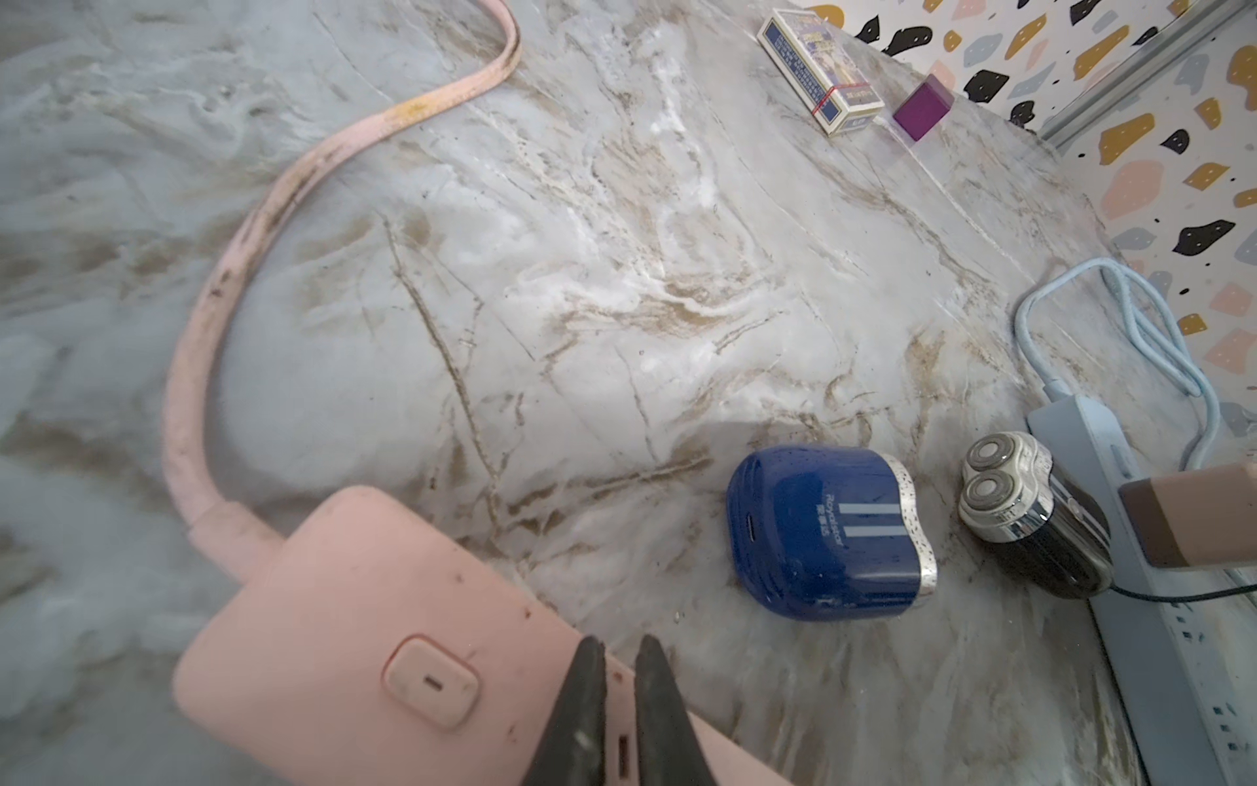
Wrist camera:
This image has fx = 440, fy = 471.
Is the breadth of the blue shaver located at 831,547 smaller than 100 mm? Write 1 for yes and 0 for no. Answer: 1
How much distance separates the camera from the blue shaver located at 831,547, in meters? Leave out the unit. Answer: 0.133
